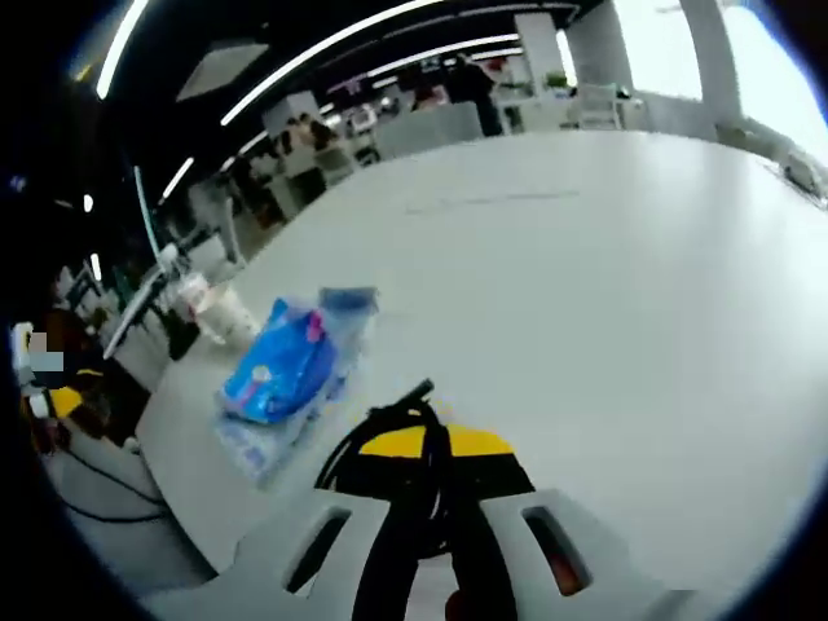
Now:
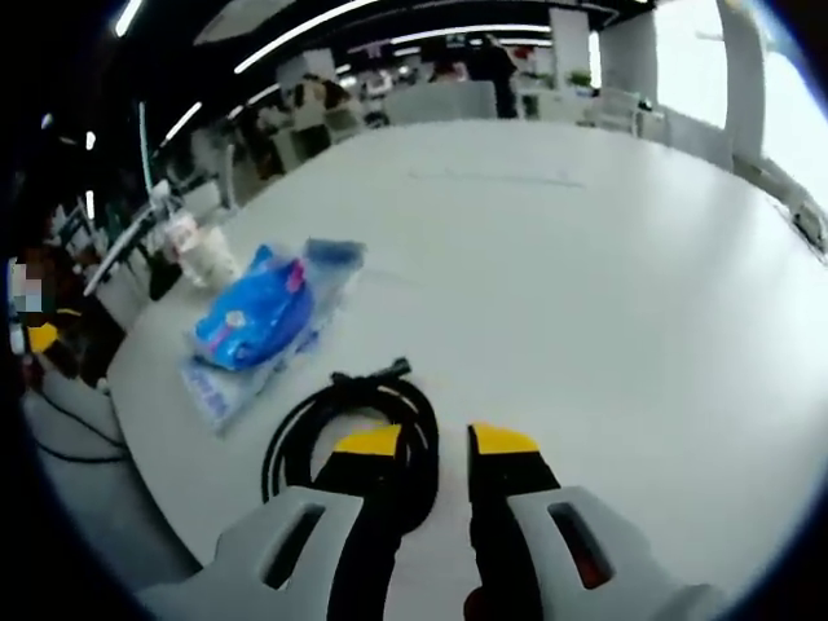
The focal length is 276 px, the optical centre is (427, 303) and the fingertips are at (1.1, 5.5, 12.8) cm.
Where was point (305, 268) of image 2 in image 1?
[322, 317]
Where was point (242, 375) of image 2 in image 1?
[276, 428]
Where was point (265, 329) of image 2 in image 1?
[293, 381]
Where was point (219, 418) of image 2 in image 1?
[258, 470]
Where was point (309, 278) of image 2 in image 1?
[328, 327]
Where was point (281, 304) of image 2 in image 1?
[304, 356]
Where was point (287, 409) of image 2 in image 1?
[326, 454]
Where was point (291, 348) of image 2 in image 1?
[321, 396]
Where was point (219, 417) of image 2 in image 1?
[258, 469]
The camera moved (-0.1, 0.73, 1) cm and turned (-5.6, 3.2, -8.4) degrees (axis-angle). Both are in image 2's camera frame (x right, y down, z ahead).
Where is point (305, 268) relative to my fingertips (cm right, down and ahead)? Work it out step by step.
Same point in image 1: (322, 317)
Lens distortion: small
Corrected for the turn = (322, 317) rotated by (5.6, -3.2, 8.4) degrees = (305, 273)
Shift in y = 273 − 268 = 5 px, too small to triangulate
Estimated depth ≈ 27.4 cm
Right of the camera ≈ -13.1 cm
Down from the camera ≈ -3.8 cm
Offset = (right, down, depth) − fingertips = (-13.1, -3.8, 27.4) − (1.1, 5.5, 12.8) = (-14.2, -9.3, 14.6) cm
Between the fingers? no
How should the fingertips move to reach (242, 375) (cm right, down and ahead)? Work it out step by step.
Same point in image 1: (276, 428)
Lens distortion: too large to triangulate
Estimated depth ≈ 18.5 cm
Right of the camera ≈ -15.4 cm
Down from the camera ≈ 6.1 cm
Offset = (right, down, depth) − fingertips = (-15.4, 6.1, 18.5) − (1.1, 5.5, 12.8) = (-16.5, 0.6, 5.7) cm
Between the fingers? no
